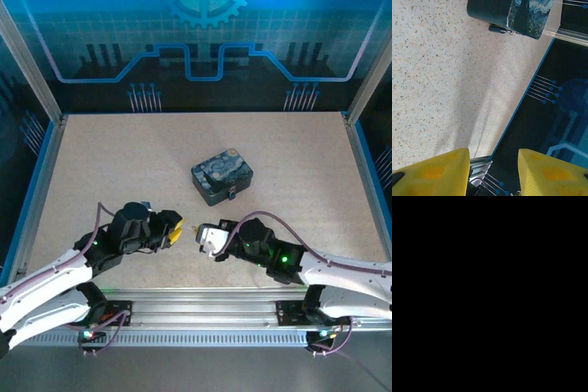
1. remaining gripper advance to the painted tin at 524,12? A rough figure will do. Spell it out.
twenty centimetres
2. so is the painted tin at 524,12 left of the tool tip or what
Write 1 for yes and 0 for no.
0
